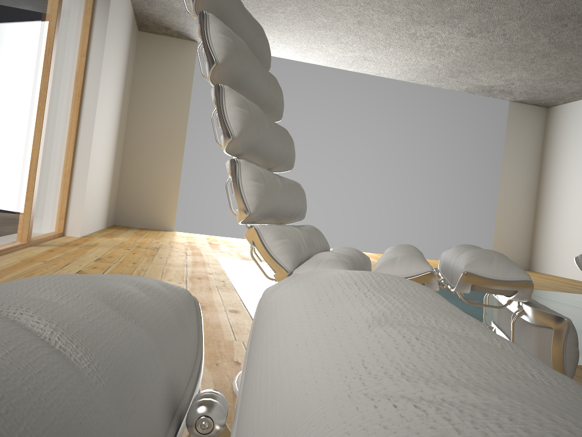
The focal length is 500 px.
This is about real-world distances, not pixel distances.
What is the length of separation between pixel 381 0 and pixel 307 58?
2068 mm

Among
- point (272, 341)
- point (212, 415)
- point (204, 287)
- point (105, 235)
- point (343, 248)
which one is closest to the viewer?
point (272, 341)

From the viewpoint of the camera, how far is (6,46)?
2.51 m

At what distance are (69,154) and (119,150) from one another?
1836 millimetres

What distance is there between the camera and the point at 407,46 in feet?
18.7

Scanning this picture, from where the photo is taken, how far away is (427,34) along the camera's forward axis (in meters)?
5.29

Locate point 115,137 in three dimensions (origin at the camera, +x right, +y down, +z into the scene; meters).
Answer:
(-1.93, -0.72, 5.53)

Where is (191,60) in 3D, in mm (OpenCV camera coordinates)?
(-1272, -1829, 6463)

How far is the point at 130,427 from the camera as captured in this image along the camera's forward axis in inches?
7.6

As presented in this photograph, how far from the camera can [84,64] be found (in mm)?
4187

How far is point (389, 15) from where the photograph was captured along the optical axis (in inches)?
194

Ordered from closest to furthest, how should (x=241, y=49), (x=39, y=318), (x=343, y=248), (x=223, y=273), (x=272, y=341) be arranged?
(x=39, y=318)
(x=272, y=341)
(x=241, y=49)
(x=343, y=248)
(x=223, y=273)

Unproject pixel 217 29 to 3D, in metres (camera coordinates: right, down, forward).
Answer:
(-0.15, -0.36, 1.05)

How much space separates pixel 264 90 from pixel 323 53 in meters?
5.27

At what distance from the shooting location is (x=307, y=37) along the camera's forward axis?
5.81 meters

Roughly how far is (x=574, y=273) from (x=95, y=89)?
621cm

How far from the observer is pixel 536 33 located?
4.93 meters

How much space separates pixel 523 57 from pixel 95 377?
6275 millimetres

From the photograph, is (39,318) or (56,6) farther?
(56,6)

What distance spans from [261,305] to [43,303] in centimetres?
16

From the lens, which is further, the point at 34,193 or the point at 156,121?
the point at 156,121

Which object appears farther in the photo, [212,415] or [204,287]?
[204,287]

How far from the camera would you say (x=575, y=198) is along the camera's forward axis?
6816 mm
